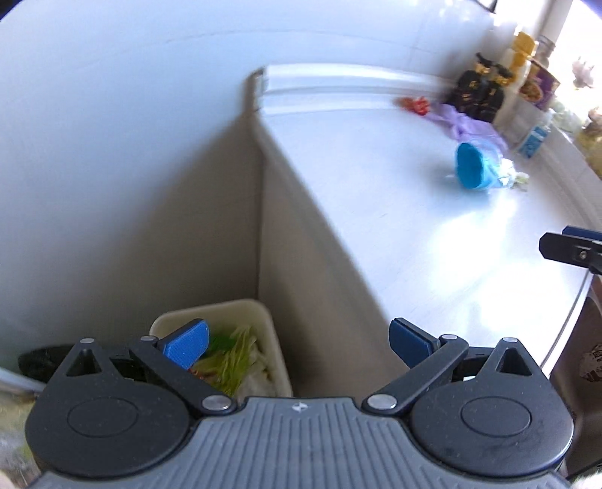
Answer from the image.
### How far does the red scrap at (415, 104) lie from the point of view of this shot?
Around 39.3 cm.

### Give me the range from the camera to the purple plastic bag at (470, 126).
Maybe 38.7 cm.

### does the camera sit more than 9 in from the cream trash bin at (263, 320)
yes

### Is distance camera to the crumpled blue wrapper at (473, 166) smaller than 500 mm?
yes

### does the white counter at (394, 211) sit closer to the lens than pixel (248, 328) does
yes

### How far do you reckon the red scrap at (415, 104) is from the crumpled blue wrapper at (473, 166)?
Around 19.1 cm, point to point.

